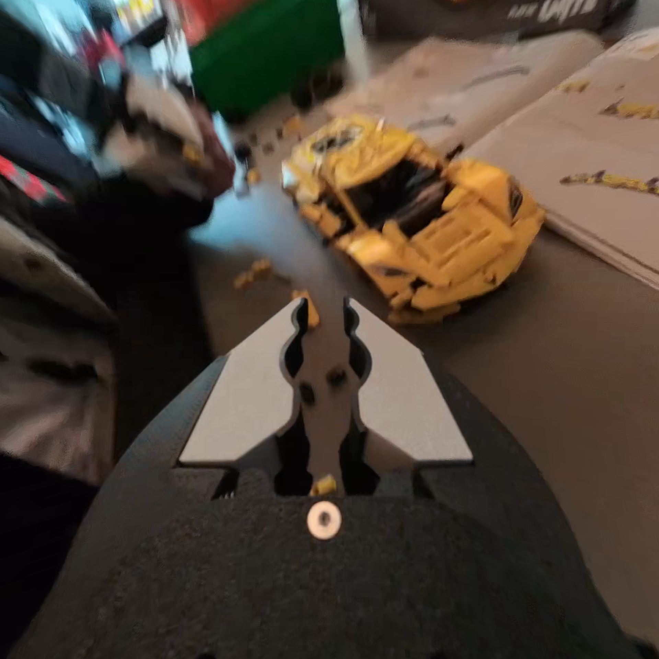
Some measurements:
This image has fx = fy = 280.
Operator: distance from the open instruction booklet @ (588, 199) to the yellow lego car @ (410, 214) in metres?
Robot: 0.130
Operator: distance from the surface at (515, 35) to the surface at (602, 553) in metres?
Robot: 0.533
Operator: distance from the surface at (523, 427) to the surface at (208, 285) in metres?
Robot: 0.321
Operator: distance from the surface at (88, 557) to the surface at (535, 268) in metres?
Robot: 0.257
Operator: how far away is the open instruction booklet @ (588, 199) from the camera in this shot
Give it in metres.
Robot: 0.204
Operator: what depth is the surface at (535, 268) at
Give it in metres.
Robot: 0.199
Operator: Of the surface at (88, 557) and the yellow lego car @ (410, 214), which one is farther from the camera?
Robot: yellow lego car @ (410, 214)
